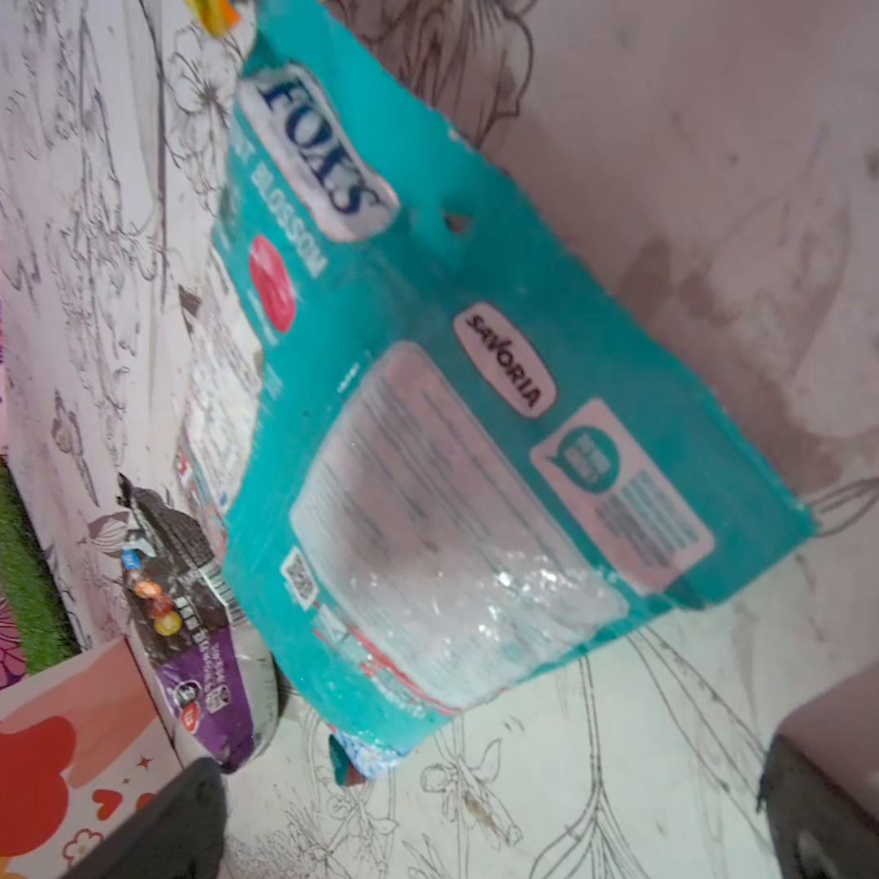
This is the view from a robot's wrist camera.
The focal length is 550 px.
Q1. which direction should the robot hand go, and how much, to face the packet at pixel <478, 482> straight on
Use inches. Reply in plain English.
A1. Shift 0 inches left and 2 inches up.

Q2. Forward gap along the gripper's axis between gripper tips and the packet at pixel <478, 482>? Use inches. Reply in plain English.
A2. Looks like 1 inch.

